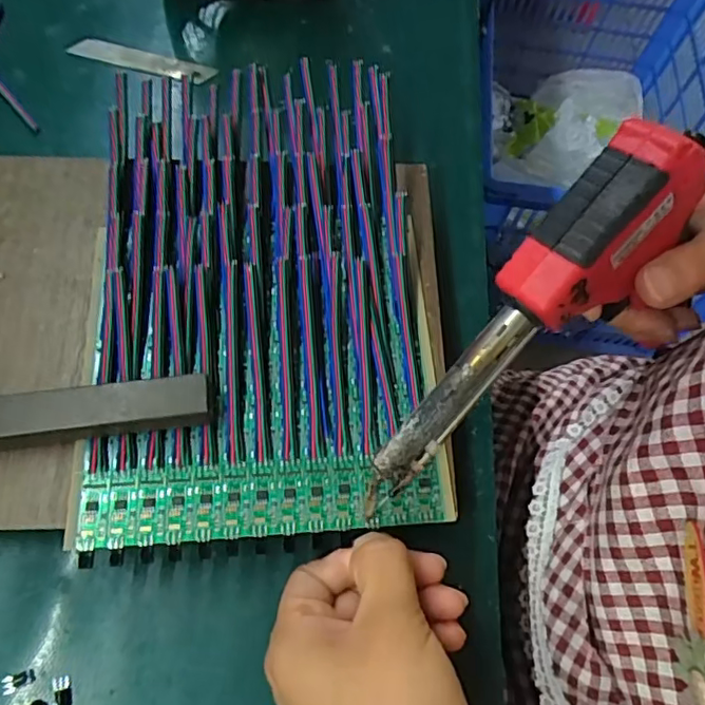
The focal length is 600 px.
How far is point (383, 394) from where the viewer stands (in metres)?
0.29

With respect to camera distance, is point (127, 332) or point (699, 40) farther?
point (699, 40)

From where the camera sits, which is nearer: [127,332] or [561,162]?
[127,332]

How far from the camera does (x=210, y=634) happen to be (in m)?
0.27

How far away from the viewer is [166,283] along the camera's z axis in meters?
0.29

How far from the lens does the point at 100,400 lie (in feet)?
0.85

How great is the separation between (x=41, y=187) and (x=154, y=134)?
0.219ft

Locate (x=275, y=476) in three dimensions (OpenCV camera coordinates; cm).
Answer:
(-3.4, 5.5, 26.9)

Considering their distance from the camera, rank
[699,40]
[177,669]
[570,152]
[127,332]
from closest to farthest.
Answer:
1. [177,669]
2. [127,332]
3. [570,152]
4. [699,40]

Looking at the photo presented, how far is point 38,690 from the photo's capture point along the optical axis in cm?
25.6

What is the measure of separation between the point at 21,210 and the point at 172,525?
0.615ft

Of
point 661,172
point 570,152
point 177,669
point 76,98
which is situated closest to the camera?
point 661,172

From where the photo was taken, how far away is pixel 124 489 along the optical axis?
262mm

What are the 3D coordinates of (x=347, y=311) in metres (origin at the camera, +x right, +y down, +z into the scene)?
(-0.002, -0.021, 0.305)

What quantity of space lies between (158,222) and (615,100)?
4.370ft

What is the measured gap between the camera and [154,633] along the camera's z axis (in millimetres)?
268

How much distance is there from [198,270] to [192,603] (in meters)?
0.16

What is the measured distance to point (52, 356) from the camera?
28.7 centimetres

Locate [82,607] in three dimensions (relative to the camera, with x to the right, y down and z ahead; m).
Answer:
(-0.122, 0.115, 0.272)

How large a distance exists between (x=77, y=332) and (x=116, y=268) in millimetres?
36

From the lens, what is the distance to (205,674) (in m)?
0.26

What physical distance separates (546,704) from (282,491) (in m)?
0.19

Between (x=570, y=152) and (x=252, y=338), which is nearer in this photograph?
(x=252, y=338)
